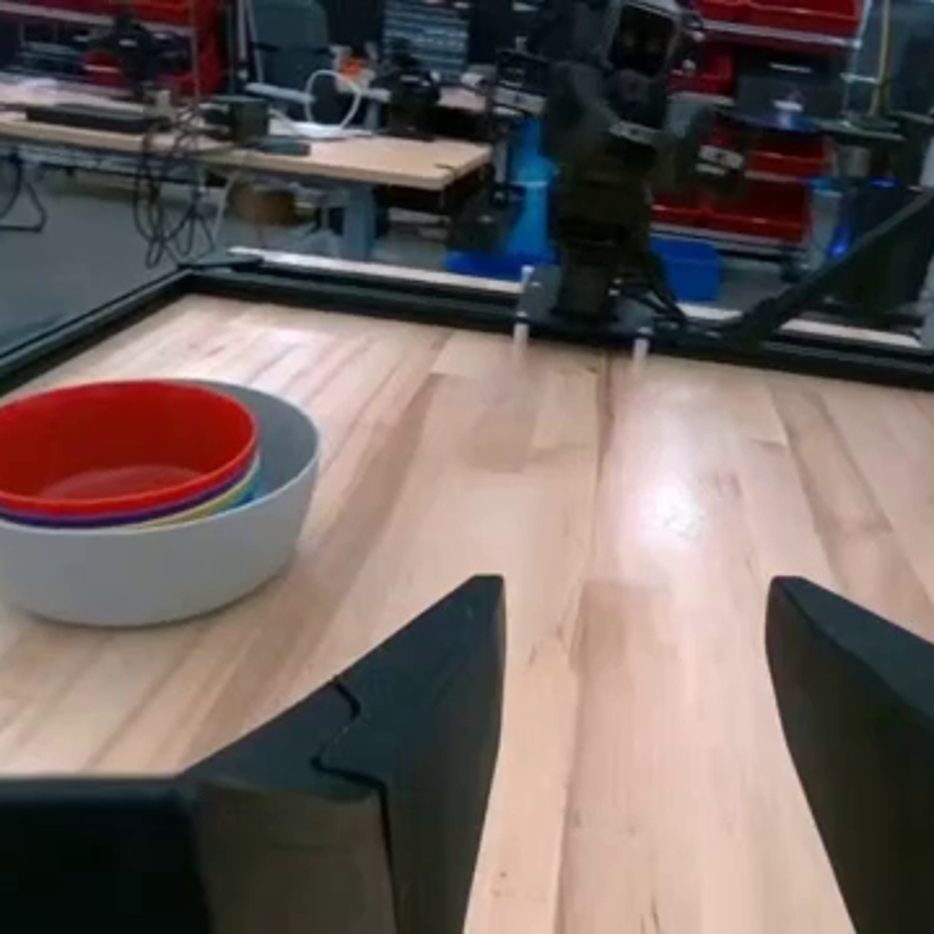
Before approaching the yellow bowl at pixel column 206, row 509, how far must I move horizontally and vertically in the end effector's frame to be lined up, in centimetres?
Left: 15.8 centimetres, down: 7.6 centimetres

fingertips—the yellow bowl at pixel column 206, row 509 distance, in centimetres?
28.3 centimetres

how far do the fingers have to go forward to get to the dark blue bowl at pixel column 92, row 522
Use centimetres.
19.6 centimetres

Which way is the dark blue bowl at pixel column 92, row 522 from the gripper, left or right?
Left

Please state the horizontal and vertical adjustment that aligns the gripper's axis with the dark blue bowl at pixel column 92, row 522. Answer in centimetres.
Left: 19.1 centimetres, down: 7.0 centimetres

